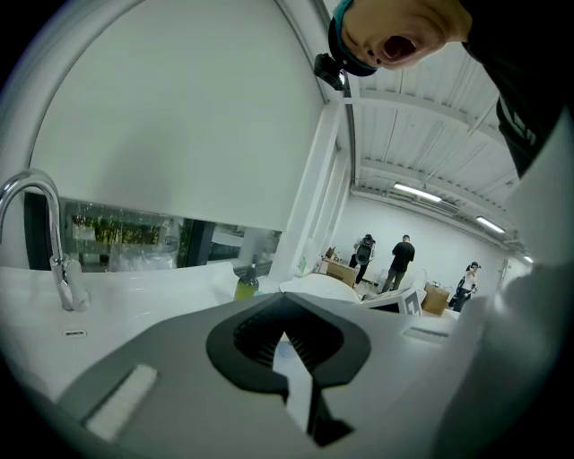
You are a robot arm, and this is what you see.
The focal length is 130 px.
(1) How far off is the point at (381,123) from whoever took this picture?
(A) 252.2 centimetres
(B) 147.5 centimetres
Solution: B
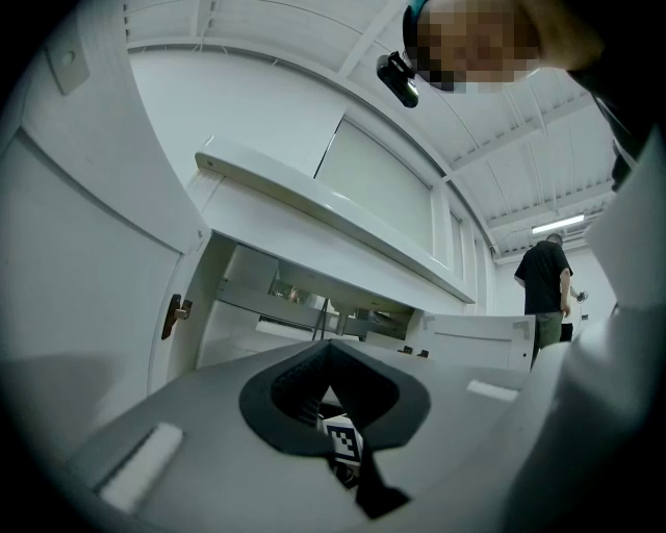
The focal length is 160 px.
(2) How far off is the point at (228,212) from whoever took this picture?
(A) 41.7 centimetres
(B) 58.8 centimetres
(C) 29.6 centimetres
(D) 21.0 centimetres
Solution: D
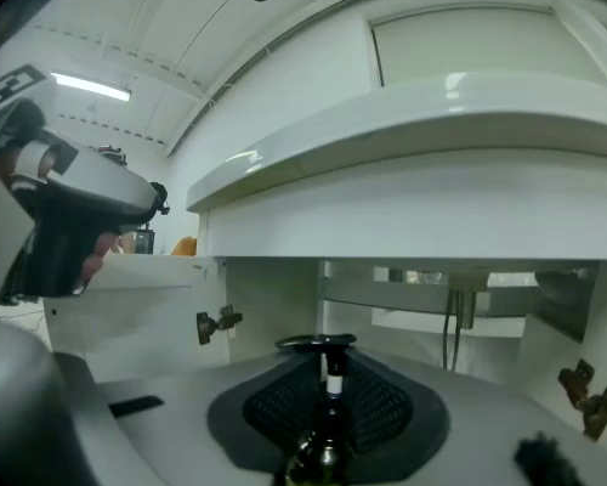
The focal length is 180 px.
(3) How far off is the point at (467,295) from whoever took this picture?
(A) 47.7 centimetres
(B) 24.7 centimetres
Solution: B
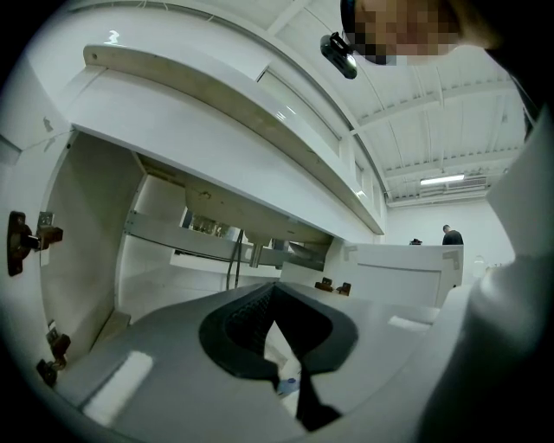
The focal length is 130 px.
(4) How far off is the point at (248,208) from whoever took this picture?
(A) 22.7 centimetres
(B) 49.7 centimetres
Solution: A
